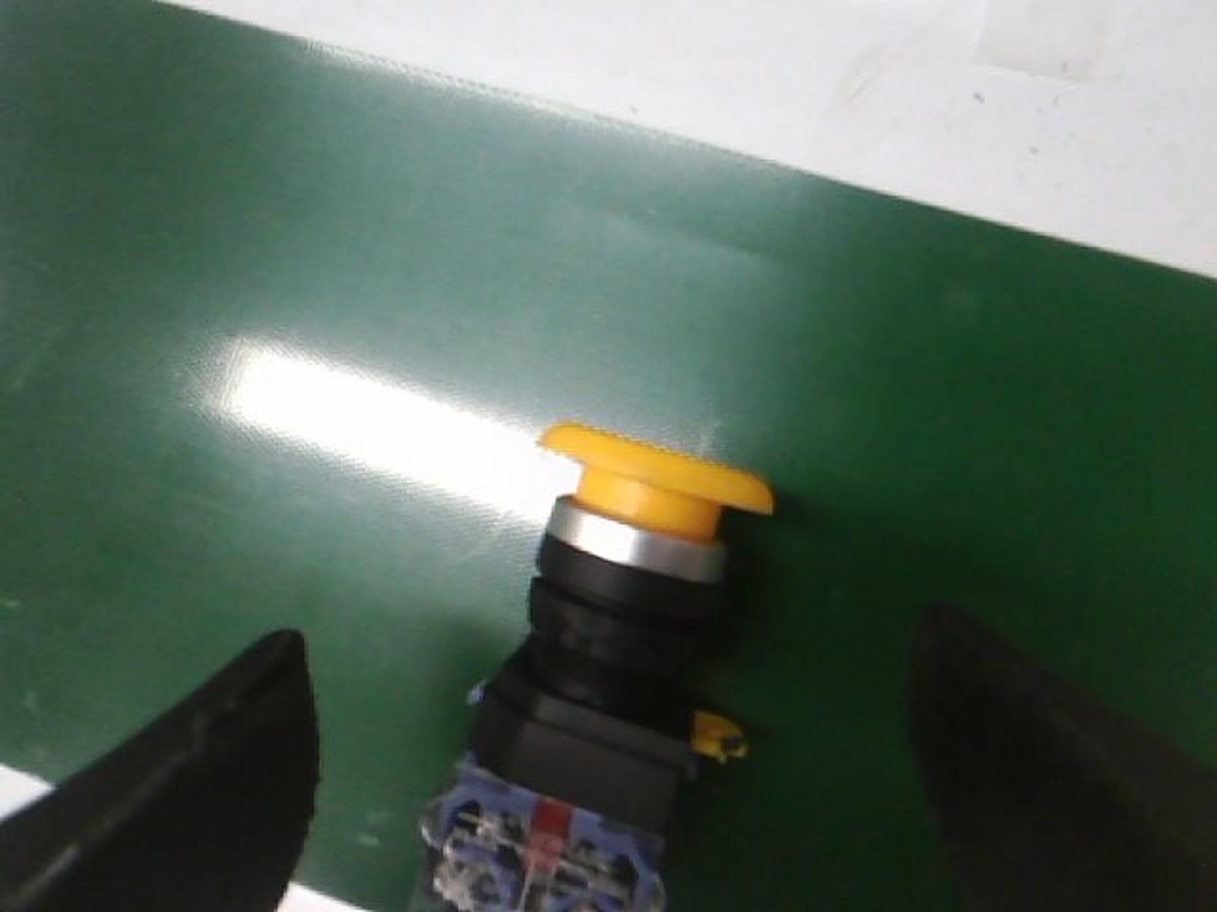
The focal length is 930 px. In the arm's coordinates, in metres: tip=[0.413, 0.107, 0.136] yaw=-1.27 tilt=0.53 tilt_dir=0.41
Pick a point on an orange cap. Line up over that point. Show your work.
Orange cap: pixel (656, 477)
Where the gripper would land: (634, 675)
Gap right in the picture ≈ 0.004 m
Gap up in the picture ≈ 0.029 m
Picture right, in the arm's axes = (cos(yaw), sin(yaw)) = (cos(-1.27), sin(-1.27)) = (0.296, -0.955)
Picture up, in the arm's axes = (-sin(yaw), cos(yaw)) = (0.955, 0.296)
Move = gap right × picture right + gap up × picture up = 0.004 × (0.296, -0.955) + 0.029 × (0.955, 0.296) = (0.029, 0.005) m
Goal = tip + move = (0.413, 0.107) + (0.029, 0.005) = (0.442, 0.112) m
Length of the move = √(0.029² + 0.005²) = 0.029 m
Lined up to begin with (within 0.02 m)? 0.029 ≥ 0.02, so no
